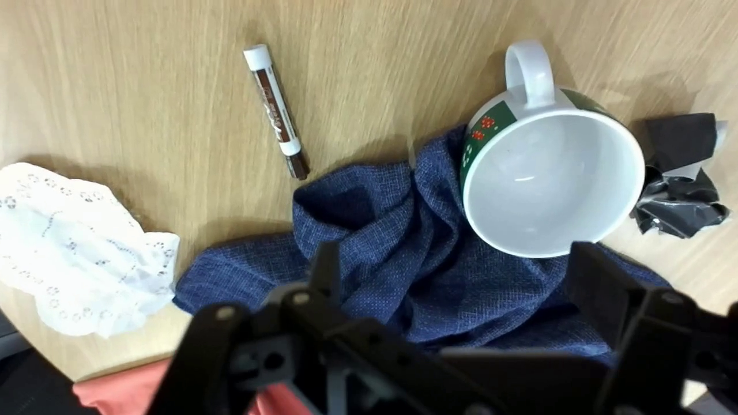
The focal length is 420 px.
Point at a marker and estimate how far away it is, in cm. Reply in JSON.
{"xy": [257, 56], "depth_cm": 32.3}
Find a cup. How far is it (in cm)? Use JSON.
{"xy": [554, 166], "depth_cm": 36.0}
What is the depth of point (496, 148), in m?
0.353
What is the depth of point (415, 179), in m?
0.357
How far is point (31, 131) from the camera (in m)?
0.391
